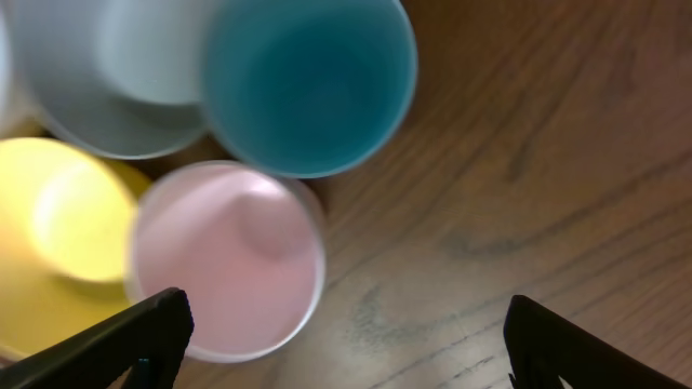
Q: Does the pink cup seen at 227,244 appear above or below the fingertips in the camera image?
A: above
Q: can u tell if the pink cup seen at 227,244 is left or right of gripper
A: left
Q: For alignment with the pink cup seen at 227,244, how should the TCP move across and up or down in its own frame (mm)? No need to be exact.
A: left by 66 / down by 38
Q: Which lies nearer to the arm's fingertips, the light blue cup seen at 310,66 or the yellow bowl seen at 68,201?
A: light blue cup
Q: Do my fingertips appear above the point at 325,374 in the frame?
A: yes
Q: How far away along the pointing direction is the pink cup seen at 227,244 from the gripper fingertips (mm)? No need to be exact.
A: 96
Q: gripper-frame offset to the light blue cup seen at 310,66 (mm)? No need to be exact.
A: left by 18 / up by 54 / forward by 132
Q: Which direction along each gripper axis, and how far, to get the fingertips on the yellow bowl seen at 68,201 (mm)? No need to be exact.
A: left by 173 / down by 24 / forward by 123
